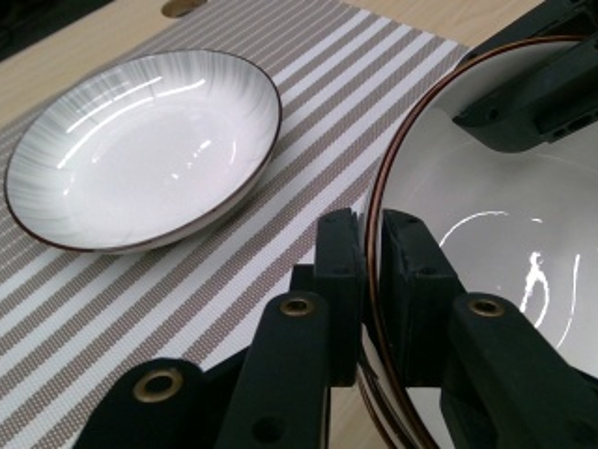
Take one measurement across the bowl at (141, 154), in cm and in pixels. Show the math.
True size ~ 17.6 cm
Edges: (10, 211), (278, 96)
Size in the image = sqrt((278 - 10)**2 + (211 - 96)**2) = 292 px
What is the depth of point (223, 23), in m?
0.40
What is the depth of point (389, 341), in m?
0.08
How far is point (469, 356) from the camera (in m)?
0.06
